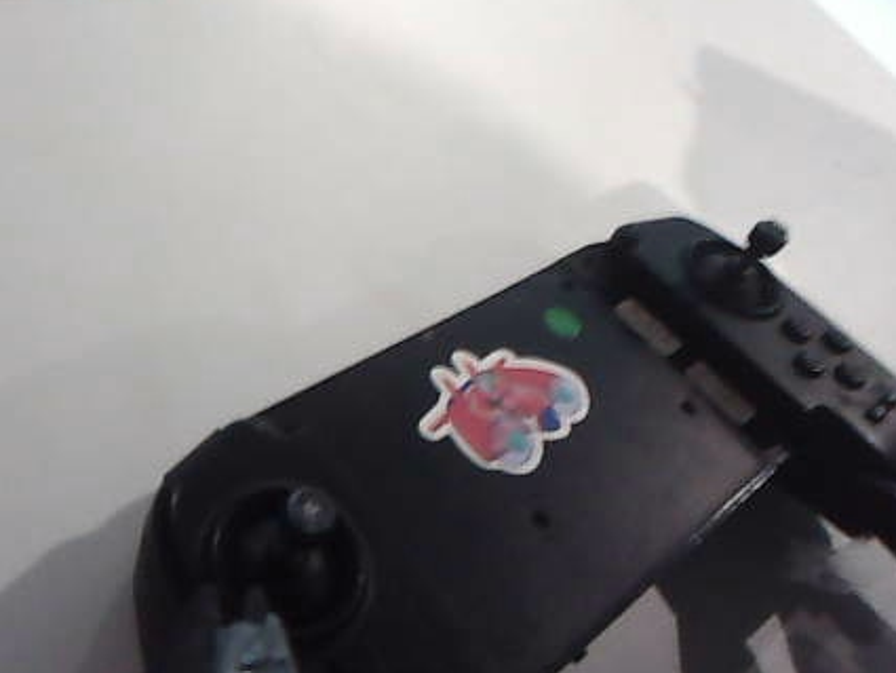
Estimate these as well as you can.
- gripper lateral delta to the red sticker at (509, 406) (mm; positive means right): 57
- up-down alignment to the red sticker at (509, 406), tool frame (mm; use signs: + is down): 76
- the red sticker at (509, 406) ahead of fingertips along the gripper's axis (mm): 130
